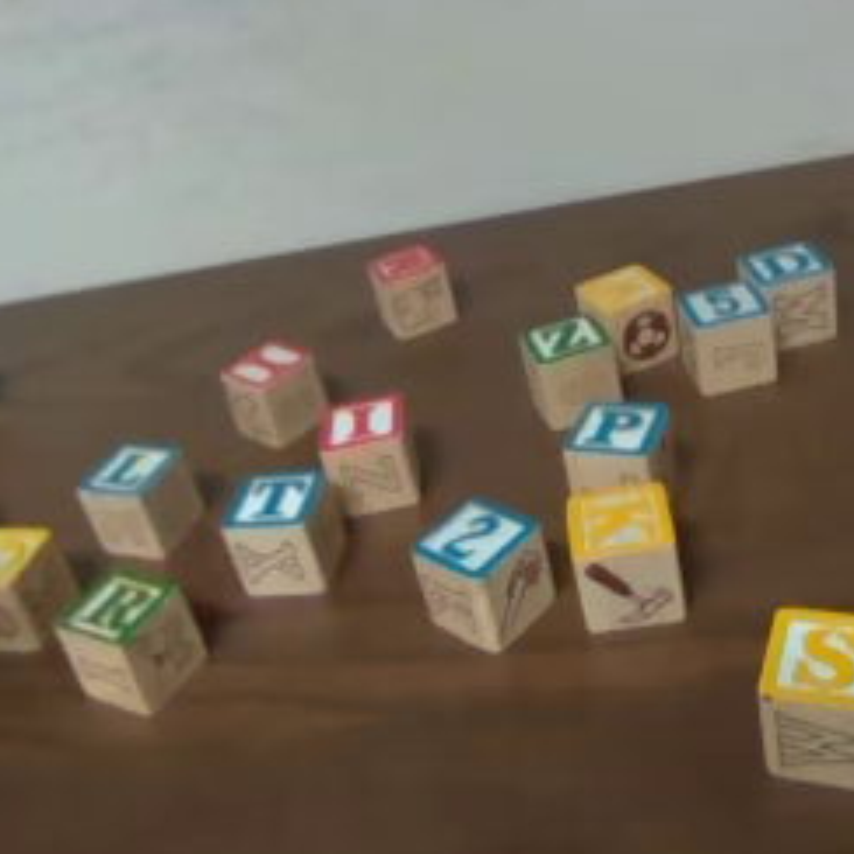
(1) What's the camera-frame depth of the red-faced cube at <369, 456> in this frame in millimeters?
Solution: From the look of it, the red-faced cube at <369, 456> is 403 millimetres from the camera.
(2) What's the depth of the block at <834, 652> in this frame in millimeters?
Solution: From the look of it, the block at <834, 652> is 277 millimetres from the camera.
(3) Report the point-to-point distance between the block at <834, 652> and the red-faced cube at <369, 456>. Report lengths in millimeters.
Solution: Measured point to point, the block at <834, 652> and the red-faced cube at <369, 456> are 181 millimetres apart.
